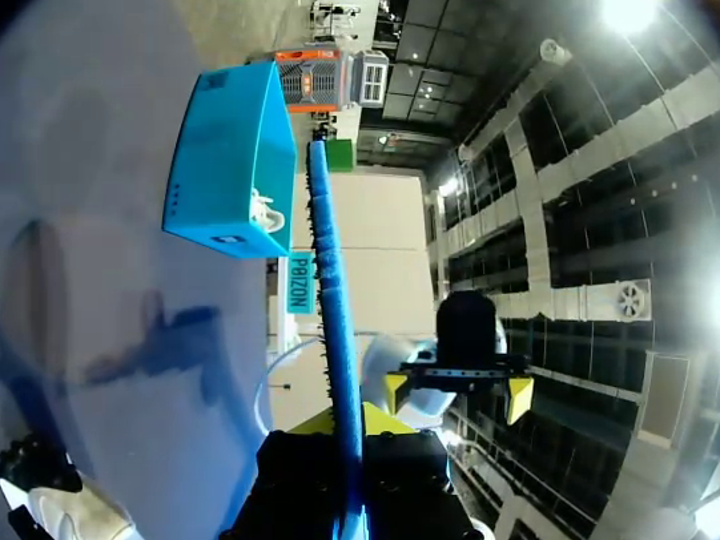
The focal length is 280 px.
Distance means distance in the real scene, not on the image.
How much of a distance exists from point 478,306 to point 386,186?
102.69 inches

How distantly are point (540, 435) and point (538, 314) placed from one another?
8.992 feet

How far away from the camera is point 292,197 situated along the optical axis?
70.5 cm

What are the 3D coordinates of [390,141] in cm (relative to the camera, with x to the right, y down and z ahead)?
(95.9, -405.2, 817.4)

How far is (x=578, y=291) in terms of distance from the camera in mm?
4155

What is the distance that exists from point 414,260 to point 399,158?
726.3cm

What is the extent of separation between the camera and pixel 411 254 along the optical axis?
2563 mm

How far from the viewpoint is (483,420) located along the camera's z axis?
6216 millimetres

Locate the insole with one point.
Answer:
(332,305)

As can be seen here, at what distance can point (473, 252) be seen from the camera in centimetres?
757.3

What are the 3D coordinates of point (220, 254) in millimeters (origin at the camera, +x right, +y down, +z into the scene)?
(-302, -38, 558)

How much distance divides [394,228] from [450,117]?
7296mm

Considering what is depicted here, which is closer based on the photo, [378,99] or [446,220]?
[378,99]

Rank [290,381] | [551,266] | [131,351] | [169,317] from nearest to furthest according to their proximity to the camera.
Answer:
[131,351]
[169,317]
[290,381]
[551,266]

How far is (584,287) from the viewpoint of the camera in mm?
4022

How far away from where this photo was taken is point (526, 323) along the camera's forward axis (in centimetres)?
558.7

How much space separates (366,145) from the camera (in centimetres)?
832.2

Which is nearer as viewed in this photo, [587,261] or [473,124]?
[587,261]
